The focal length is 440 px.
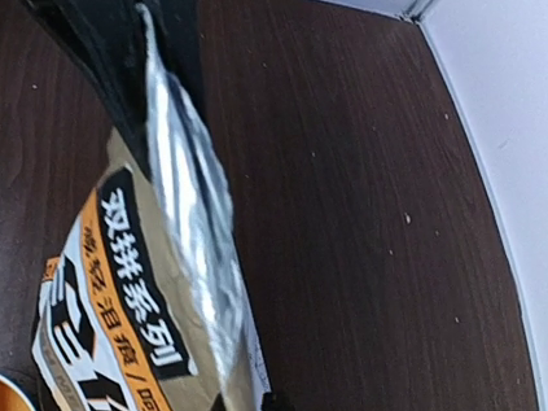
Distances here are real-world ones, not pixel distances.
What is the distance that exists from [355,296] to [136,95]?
406 mm

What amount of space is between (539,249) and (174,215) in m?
0.625

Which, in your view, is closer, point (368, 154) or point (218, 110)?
point (218, 110)

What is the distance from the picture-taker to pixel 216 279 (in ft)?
0.247

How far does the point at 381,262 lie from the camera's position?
1.585ft

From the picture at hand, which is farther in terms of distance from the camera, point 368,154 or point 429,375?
point 368,154

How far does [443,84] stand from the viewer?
668 mm

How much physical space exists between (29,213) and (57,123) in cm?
9.9

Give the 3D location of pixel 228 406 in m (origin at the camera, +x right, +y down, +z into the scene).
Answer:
(-0.008, 0.036, 0.073)

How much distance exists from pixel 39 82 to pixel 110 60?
406mm

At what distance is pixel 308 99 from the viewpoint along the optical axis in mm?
536

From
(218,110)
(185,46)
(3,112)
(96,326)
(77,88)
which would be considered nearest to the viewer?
(185,46)

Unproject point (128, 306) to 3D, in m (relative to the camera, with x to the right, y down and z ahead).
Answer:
(-0.040, 0.029, 0.117)

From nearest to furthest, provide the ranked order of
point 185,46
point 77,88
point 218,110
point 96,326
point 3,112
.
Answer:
1. point 185,46
2. point 96,326
3. point 3,112
4. point 77,88
5. point 218,110

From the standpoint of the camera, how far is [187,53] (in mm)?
83

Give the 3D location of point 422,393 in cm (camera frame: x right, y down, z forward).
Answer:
(16.6, 20.9, 44.0)

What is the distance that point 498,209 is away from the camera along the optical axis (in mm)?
609

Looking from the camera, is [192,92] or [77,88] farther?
[77,88]

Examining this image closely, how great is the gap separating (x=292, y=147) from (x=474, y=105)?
0.357 meters

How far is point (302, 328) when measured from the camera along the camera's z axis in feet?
1.370

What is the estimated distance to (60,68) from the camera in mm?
421

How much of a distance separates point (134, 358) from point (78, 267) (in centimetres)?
3.7

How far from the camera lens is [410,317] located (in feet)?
1.544
